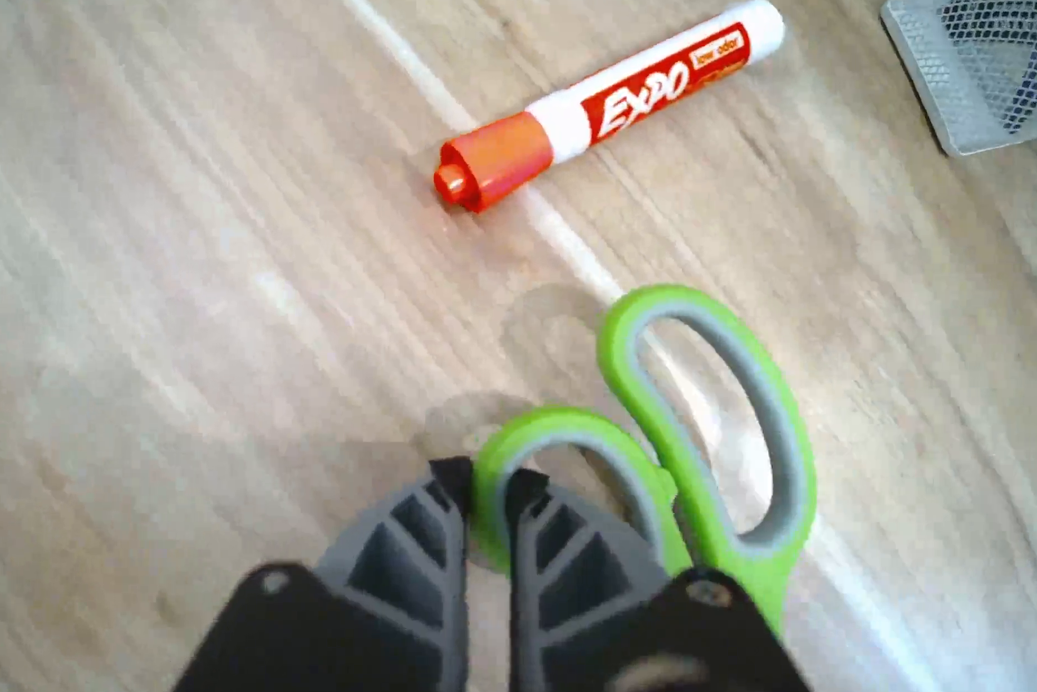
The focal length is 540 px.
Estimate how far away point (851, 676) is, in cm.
14.6
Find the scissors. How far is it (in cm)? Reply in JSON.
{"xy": [761, 555], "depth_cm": 11.8}
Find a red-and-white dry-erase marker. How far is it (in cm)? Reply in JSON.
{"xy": [483, 164], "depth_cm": 12.4}
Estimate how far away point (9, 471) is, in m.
0.11
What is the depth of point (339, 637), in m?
0.07
